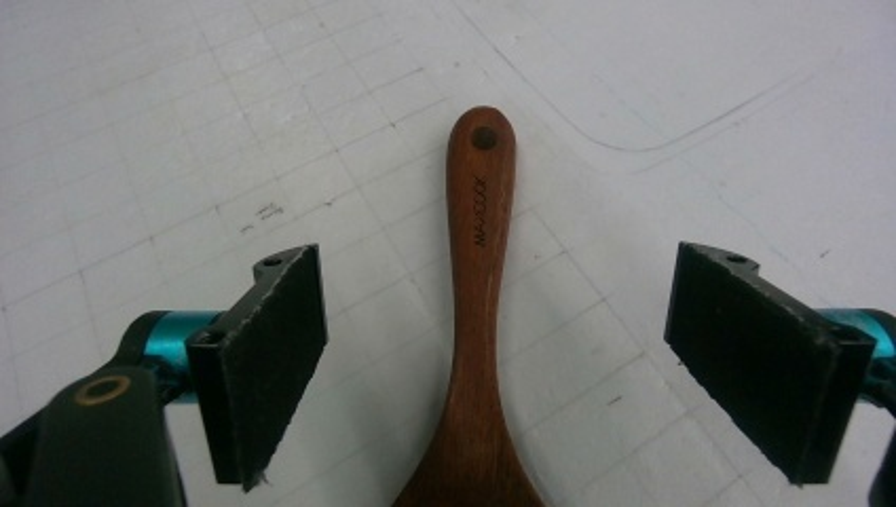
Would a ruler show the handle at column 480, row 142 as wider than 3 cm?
No.

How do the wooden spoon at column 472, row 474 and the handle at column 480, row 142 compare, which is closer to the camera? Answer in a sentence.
Between the wooden spoon at column 472, row 474 and the handle at column 480, row 142, the one more in the foreground is the wooden spoon.

